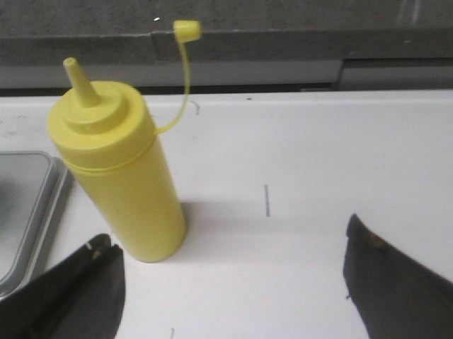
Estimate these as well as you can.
Prompt: Is the gripper more to the left than the bottle at (117, 166) is? Answer yes or no.
Response: No

Prompt: distance from camera to the bottle at (117, 166)? Measure in centimeters. Digits only.
Response: 21.0

